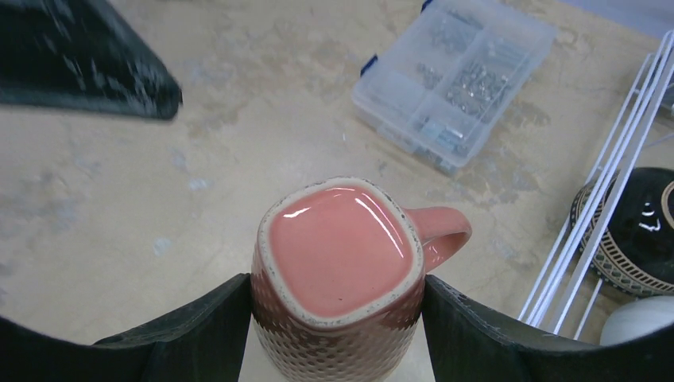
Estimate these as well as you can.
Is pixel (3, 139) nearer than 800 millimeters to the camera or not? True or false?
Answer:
True.
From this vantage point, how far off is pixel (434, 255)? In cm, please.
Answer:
I'd estimate 14.3 centimeters.
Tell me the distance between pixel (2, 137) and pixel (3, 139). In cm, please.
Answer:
They're about 0.4 centimeters apart.
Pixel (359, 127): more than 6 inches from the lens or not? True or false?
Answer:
True.
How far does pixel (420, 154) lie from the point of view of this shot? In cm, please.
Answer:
Estimated at 36.1 centimeters.
